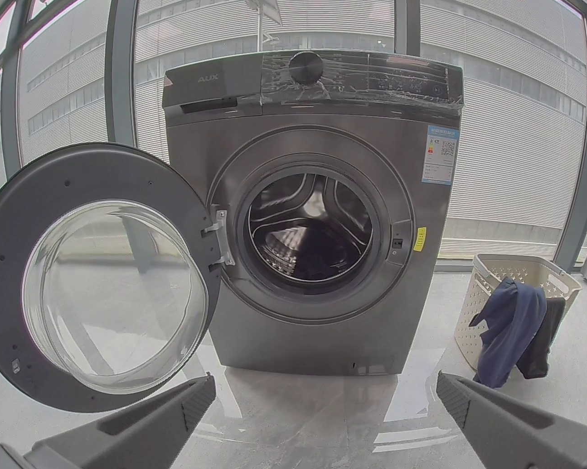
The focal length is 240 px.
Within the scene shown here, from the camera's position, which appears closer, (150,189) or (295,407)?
(150,189)

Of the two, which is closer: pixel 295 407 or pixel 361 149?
pixel 361 149

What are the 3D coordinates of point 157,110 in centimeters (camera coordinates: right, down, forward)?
(-77.5, -71.0, 117.5)

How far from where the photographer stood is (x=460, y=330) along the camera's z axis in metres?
0.703

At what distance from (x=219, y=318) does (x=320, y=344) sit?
290 millimetres

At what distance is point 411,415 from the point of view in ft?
1.623

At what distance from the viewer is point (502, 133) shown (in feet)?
3.257

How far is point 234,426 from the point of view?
0.518 m

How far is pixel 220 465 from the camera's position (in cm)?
40.9

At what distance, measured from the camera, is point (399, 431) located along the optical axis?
1.505 ft

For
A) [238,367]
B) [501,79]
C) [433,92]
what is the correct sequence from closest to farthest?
[433,92] < [238,367] < [501,79]

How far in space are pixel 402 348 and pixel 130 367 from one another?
66.2cm

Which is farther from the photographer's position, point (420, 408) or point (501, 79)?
point (501, 79)

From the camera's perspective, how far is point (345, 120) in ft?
1.314

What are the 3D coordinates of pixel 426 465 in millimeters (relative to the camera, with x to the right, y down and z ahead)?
(313, 564, 353)

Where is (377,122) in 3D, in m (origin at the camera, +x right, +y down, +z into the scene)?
(0.147, -0.207, 0.392)

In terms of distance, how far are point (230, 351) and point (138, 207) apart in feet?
1.684

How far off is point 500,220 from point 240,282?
5.191 feet

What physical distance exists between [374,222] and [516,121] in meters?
1.387

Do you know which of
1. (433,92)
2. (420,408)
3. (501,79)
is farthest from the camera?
(501,79)

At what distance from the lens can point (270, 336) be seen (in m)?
0.613

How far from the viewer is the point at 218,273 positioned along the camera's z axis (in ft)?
1.658

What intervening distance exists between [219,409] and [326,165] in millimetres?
708
